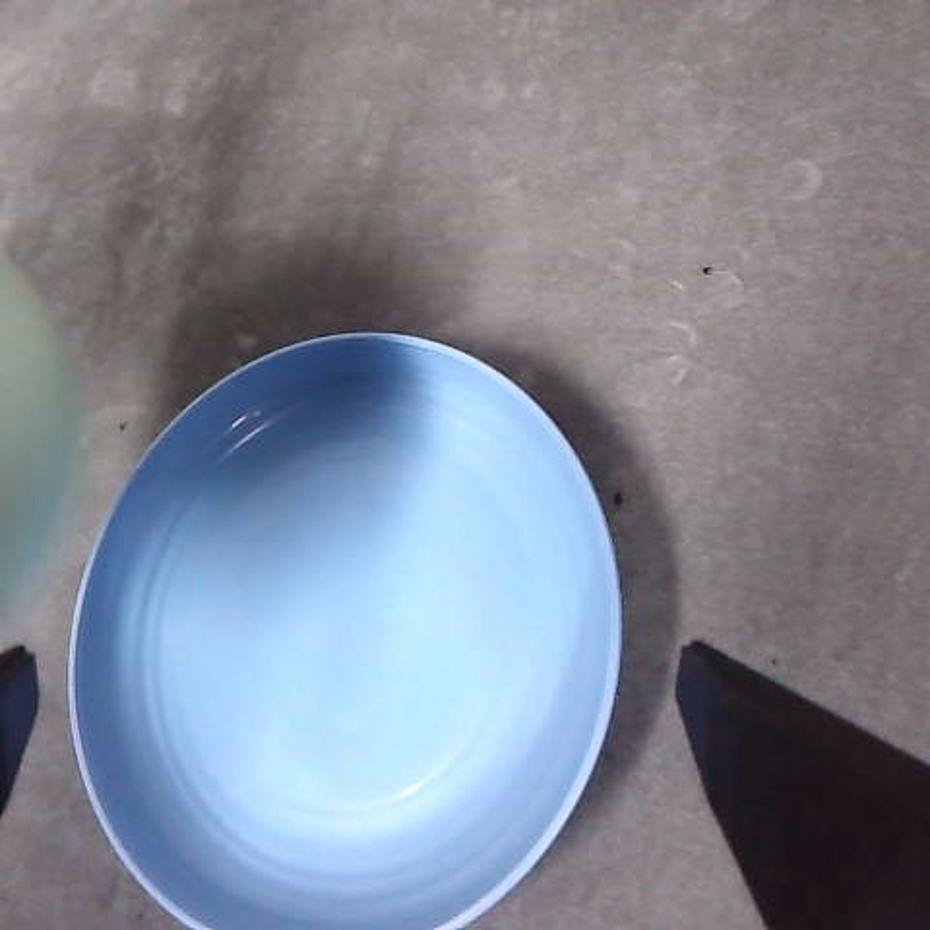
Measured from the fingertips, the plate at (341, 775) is 7.2 in away.
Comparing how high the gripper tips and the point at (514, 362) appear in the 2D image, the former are lower.
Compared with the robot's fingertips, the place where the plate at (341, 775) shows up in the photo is lower.
